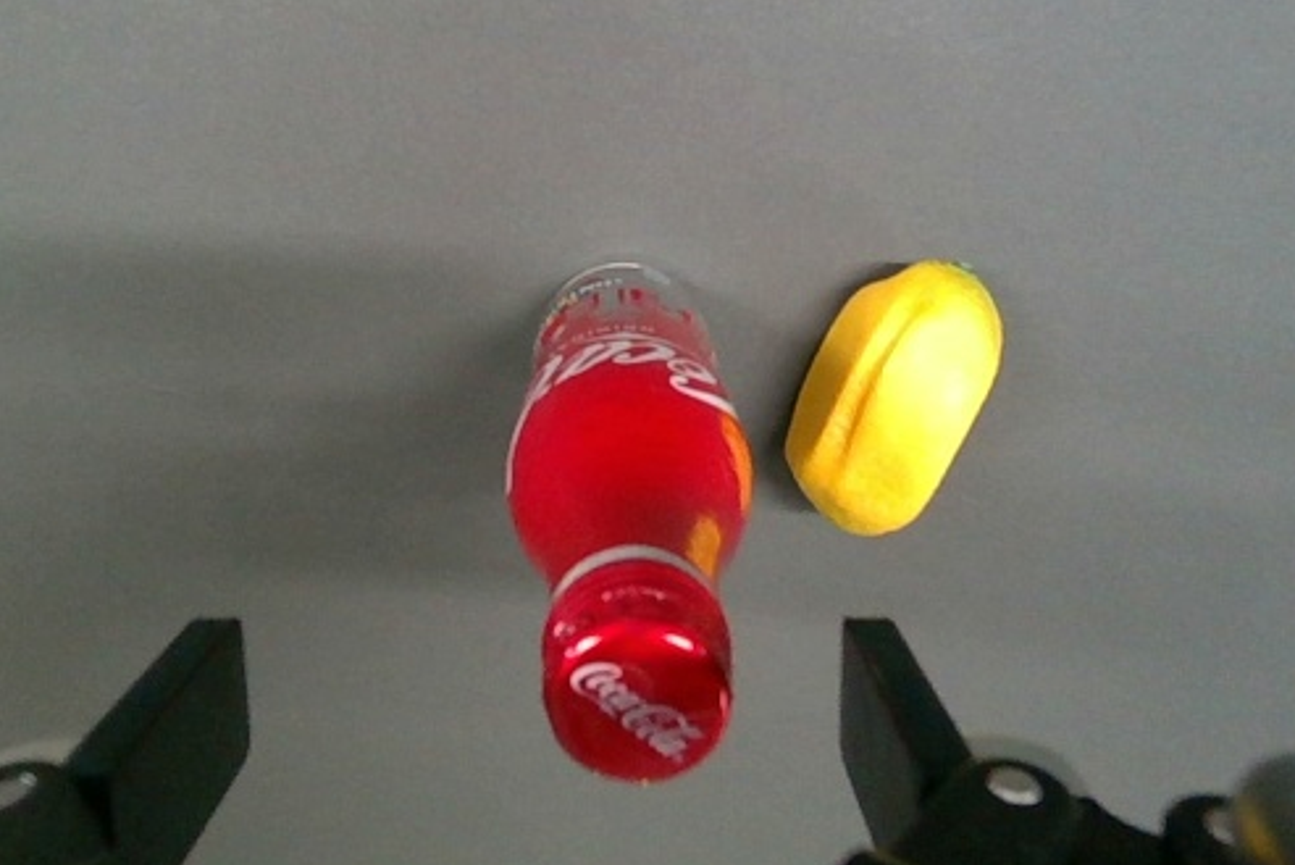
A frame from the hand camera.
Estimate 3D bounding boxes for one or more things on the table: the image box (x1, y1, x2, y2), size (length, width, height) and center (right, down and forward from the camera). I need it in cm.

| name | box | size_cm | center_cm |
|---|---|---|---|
| red coca-cola bottle | [507, 263, 751, 781] | [4.1, 3.8, 18.2] | [-0.5, -0.7, 22.3] |
| yellow fruit | [785, 260, 1003, 534] | [7.6, 3.9, 4.6] | [6.7, -1.5, 29.7] |

